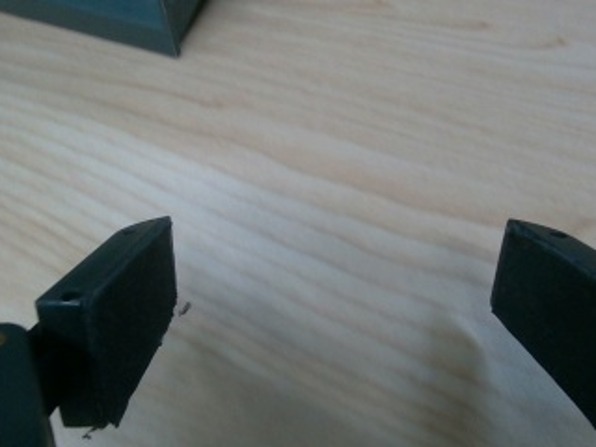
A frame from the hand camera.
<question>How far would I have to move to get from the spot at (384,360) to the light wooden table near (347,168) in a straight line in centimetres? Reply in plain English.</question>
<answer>From the spot at (384,360) to the light wooden table near (347,168) it is 6.5 cm.</answer>
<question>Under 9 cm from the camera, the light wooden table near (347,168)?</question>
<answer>no</answer>
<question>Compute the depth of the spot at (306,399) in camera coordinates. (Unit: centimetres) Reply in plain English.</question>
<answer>In this image, the depth of the spot at (306,399) is roughly 10.2 cm.</answer>
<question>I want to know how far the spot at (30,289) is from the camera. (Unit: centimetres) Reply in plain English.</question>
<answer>The spot at (30,289) lies at roughly 11.7 cm from the camera.</answer>
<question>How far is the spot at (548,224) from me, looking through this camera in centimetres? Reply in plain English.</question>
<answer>The spot at (548,224) is at a depth of 12.9 cm.</answer>
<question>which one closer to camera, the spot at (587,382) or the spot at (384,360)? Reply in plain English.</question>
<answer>Comparing the spot at (587,382) and the spot at (384,360), the smaller distance from the camera belongs to the spot at (587,382).</answer>
